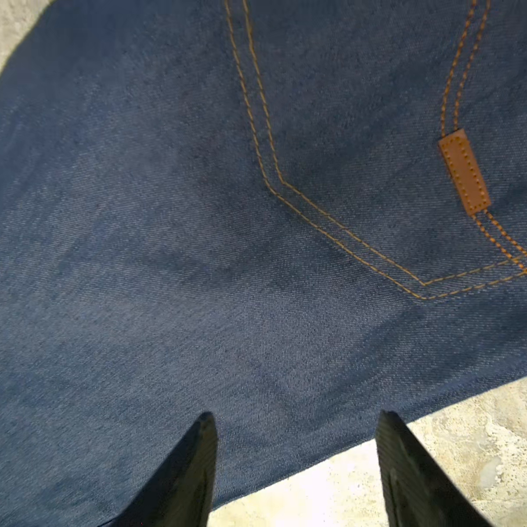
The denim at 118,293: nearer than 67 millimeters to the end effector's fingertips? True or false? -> false
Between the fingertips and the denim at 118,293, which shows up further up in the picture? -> the denim at 118,293
